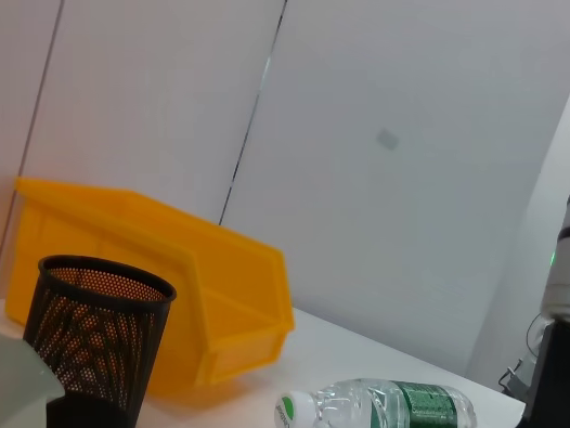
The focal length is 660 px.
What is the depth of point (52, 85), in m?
0.559
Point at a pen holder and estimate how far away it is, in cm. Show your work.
Location: (90, 352)
Edge pixels: (35, 349), (149, 374)
Span in pixels = sqrt((149 - 35)^2 + (374 - 349)^2) = 117 px
Real span ≈ 6.7 cm
Distance from the camera = focal length * real span / span in pixels = 660 * 6.7 / 117 = 37.8 cm
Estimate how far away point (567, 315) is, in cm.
33.3
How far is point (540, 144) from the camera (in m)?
0.848
